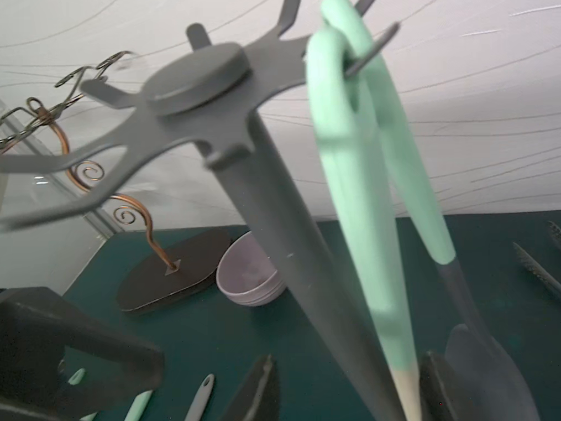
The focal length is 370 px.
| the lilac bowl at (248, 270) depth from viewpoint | 610 mm |
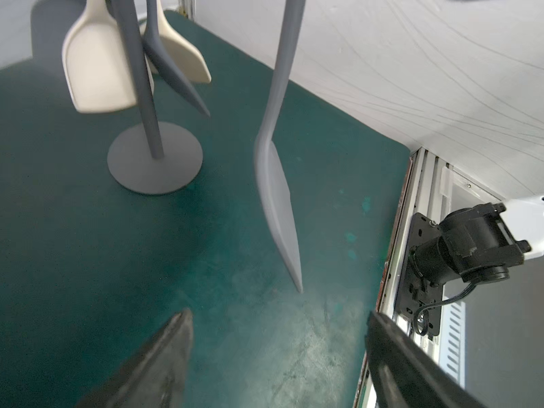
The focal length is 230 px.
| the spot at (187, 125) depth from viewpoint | 422 mm |
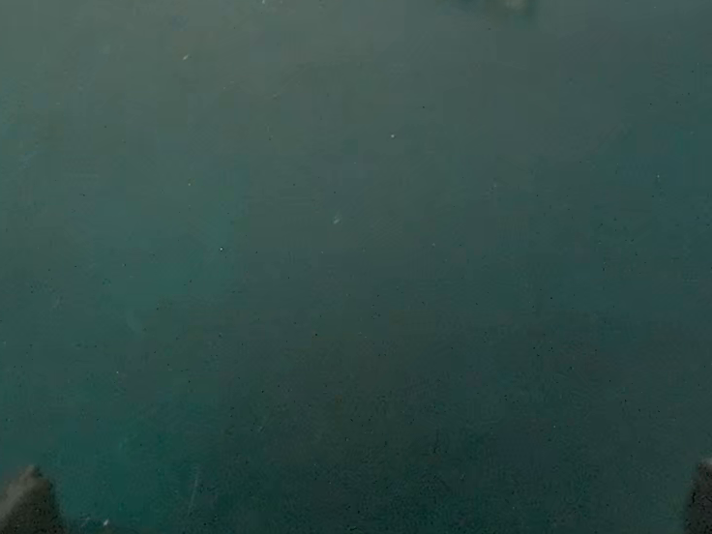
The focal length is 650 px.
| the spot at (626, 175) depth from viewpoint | 213 mm |
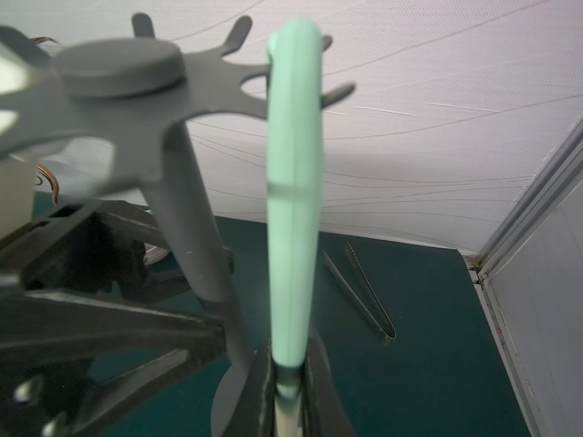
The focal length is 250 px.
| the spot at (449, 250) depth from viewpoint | 540 mm |
